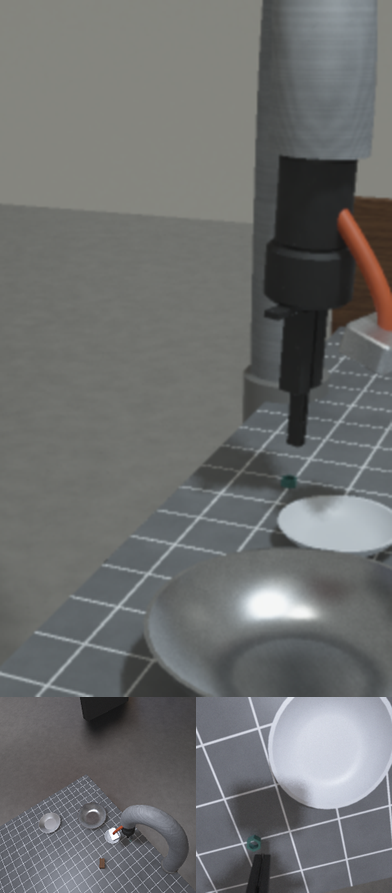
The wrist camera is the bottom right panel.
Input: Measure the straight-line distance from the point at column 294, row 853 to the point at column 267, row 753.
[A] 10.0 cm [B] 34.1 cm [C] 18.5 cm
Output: A
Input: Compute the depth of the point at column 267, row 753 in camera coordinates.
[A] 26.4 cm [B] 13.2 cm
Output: B
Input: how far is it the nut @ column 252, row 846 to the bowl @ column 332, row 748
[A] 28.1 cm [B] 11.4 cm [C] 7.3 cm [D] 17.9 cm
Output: B
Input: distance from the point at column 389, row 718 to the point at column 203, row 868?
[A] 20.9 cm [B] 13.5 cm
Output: A
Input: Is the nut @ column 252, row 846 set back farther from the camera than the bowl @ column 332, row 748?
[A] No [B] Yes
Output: B
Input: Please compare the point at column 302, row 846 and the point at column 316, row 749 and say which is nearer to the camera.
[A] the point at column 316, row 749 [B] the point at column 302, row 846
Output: A
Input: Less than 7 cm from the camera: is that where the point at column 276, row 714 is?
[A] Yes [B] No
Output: B
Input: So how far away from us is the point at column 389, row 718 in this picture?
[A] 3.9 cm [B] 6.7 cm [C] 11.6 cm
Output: C
